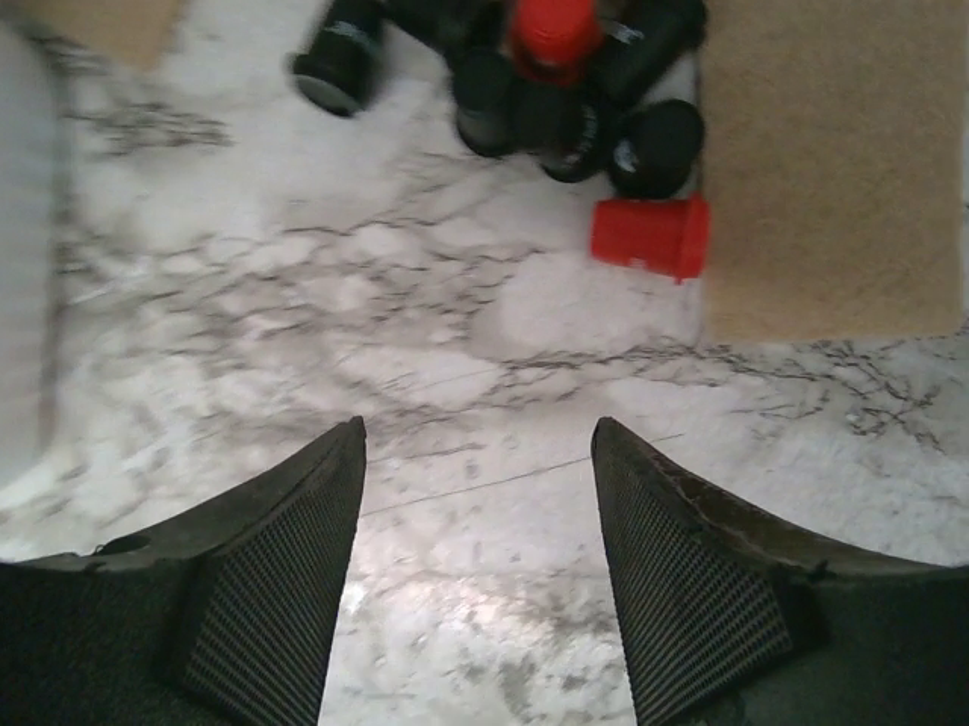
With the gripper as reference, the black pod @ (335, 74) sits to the left.
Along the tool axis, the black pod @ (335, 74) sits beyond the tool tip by 155 millimetres.
